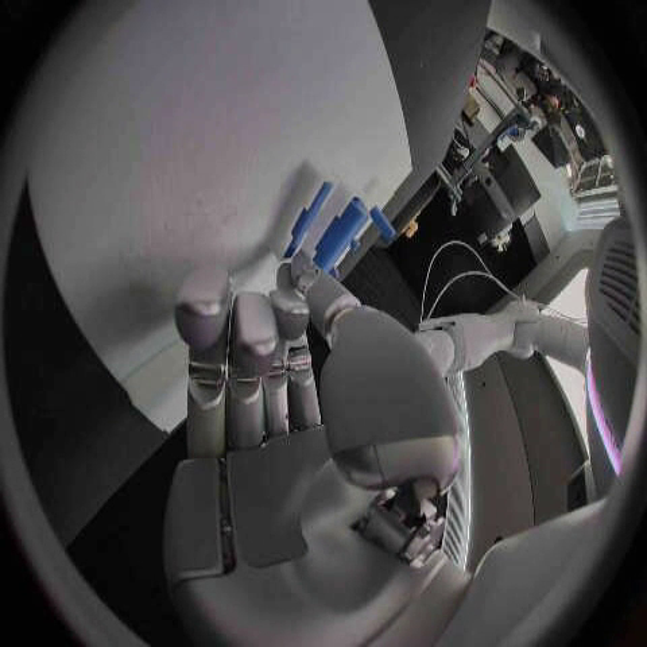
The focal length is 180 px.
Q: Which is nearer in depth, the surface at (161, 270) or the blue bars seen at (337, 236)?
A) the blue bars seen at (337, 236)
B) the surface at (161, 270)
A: B) the surface at (161, 270)
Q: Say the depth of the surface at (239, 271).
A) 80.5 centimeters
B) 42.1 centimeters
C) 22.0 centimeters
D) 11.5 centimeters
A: D) 11.5 centimeters
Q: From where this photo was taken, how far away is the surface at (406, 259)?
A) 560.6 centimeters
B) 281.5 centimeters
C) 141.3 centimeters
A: B) 281.5 centimeters
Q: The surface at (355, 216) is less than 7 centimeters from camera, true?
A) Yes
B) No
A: B) No
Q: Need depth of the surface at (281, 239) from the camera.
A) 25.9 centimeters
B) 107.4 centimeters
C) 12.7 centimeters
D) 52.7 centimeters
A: C) 12.7 centimeters
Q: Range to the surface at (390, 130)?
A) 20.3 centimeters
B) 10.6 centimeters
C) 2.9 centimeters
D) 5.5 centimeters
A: B) 10.6 centimeters
